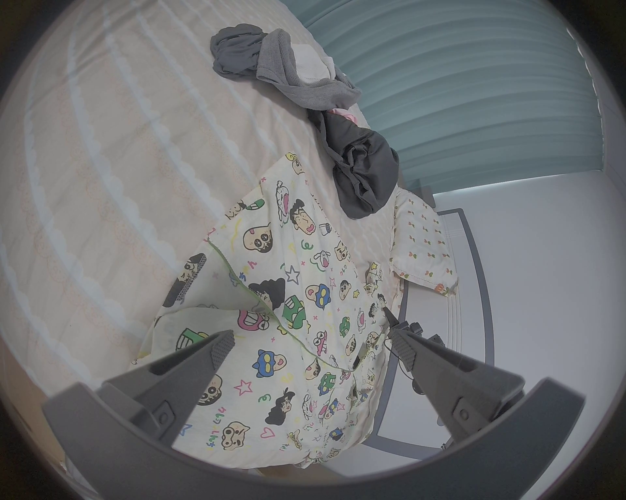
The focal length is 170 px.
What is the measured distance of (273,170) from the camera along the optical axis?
0.772 feet

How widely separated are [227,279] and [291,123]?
343mm

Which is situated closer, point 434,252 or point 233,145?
point 233,145

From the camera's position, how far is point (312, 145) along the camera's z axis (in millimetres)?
362

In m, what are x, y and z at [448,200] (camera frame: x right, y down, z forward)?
(1.143, -0.422, 1.162)

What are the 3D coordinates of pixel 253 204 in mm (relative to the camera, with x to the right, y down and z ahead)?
(-81, -62, 218)

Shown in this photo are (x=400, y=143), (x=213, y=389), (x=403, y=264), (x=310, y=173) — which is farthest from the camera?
(x=400, y=143)

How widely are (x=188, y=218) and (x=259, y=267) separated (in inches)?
4.11

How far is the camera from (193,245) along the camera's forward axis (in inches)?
6.32

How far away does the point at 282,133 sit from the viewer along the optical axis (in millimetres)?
285

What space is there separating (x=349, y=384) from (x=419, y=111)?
1554 millimetres

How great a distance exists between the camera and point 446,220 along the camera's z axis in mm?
1017

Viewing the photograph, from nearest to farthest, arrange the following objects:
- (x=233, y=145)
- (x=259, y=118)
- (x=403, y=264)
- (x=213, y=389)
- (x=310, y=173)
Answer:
(x=213, y=389)
(x=233, y=145)
(x=259, y=118)
(x=310, y=173)
(x=403, y=264)

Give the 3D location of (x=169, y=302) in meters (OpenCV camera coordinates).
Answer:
(-0.142, 0.052, 0.132)

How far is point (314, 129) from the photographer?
380mm

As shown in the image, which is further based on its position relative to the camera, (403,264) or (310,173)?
(403,264)

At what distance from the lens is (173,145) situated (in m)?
0.142

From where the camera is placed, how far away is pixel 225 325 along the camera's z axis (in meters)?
0.162

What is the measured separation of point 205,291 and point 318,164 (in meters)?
0.347

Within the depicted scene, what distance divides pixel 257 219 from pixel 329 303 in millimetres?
200

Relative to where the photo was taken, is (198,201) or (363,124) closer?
(198,201)

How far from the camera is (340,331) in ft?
1.117

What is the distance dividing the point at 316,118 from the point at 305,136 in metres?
0.076
